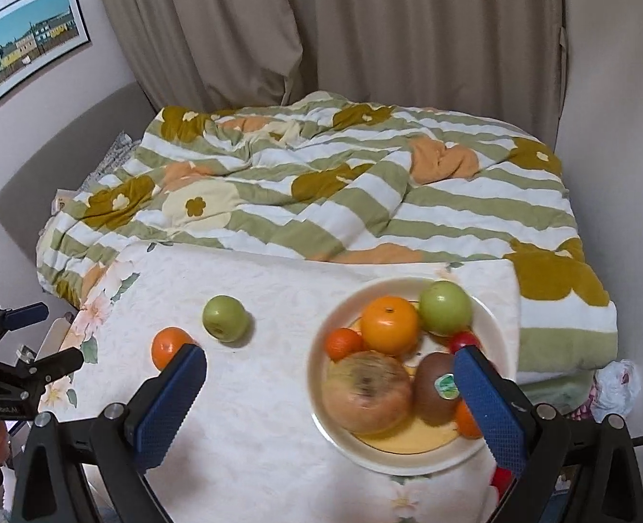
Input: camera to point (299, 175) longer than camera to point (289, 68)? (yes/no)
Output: No
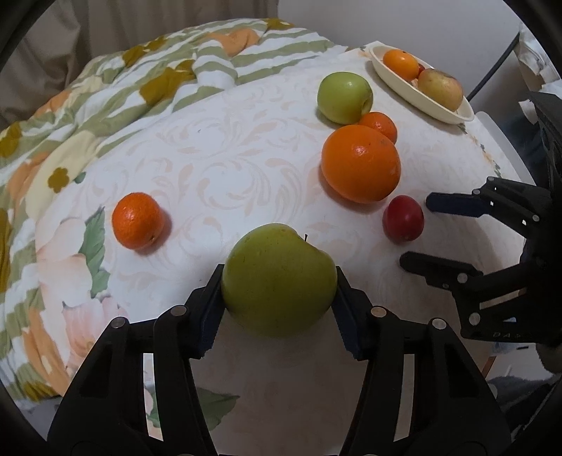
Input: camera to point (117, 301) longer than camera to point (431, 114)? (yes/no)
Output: No
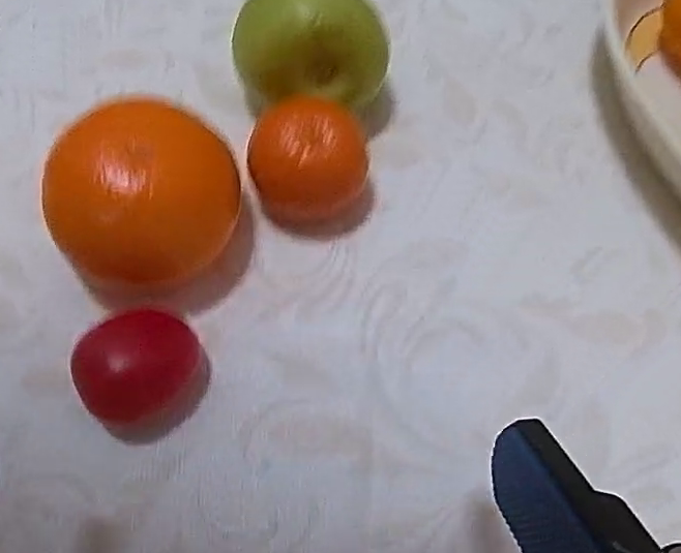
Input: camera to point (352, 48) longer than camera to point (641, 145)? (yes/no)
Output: No
